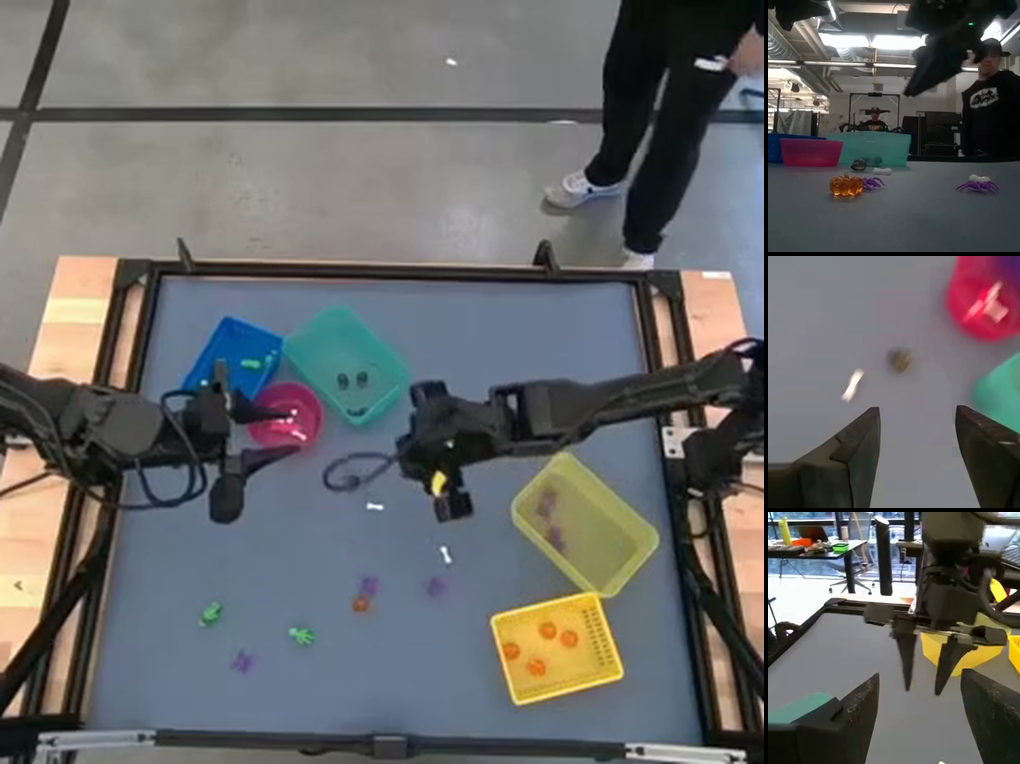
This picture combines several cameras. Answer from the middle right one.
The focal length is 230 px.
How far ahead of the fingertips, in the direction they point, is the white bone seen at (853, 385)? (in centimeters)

11.0 centimeters

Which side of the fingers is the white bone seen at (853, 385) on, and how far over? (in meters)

Left 0.052 meters

